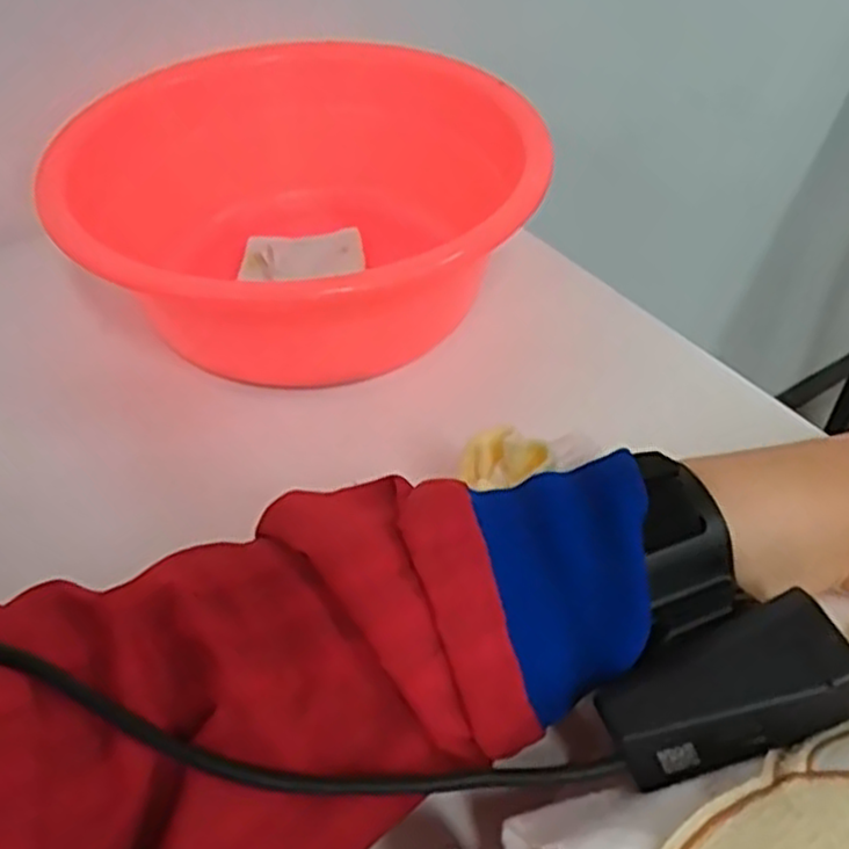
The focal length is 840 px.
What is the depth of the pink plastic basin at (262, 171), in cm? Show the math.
Edge pixels: (35, 180), (551, 180)
Physical span ~ 28.9 cm
Span in the image = 551 - 35 = 516 px
Distance from the camera = focal length * physical span / span in the image = 840 * 28.9 / 516 = 47.0 cm
